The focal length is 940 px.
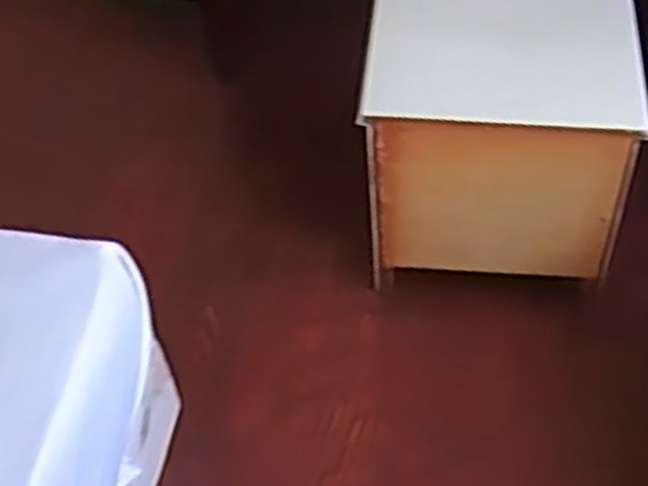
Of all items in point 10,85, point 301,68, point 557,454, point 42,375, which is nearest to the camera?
point 42,375

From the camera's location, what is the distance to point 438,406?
1796 millimetres

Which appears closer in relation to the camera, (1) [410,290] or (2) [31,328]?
(2) [31,328]

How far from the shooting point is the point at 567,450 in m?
1.726

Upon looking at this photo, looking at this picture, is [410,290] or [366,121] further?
[410,290]

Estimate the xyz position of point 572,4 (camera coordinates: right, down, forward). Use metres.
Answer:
(0.435, -0.419, 1.590)

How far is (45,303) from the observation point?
1357 mm

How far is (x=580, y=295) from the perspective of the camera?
1.882 meters

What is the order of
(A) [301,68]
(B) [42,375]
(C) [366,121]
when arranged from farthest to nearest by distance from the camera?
(A) [301,68], (C) [366,121], (B) [42,375]

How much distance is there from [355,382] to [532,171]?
524 mm

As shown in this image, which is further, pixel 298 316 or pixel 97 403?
pixel 298 316

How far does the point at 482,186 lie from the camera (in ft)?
5.553

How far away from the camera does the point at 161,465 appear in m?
1.719

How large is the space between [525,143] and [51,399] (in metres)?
0.831

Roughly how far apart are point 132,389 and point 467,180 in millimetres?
674

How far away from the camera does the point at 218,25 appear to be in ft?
7.079

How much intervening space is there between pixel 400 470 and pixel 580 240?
1.722 ft

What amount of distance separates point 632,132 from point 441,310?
582 millimetres

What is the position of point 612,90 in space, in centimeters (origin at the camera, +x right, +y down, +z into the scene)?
(48.1, -25.4, 150.8)

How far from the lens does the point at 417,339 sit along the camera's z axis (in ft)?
6.106

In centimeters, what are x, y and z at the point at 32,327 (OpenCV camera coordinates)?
(-38.1, 11.0, 134.0)

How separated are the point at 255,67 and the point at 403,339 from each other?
751 mm

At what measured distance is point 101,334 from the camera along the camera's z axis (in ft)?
4.504
